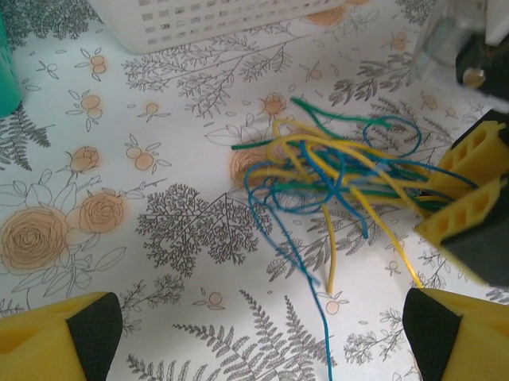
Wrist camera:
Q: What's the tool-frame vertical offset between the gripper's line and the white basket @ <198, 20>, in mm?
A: Go 85 mm up.
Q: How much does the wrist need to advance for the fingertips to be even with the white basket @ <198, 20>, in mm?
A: 174 mm ahead.
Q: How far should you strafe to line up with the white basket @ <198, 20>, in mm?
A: Best guess: 43 mm to the left.
